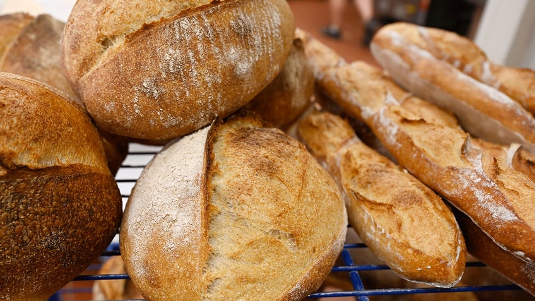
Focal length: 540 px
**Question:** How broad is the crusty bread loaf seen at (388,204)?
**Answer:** ~8.9 cm

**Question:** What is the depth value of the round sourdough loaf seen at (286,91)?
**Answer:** ~69.0 cm

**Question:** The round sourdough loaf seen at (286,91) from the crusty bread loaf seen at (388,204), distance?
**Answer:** ~19.5 cm

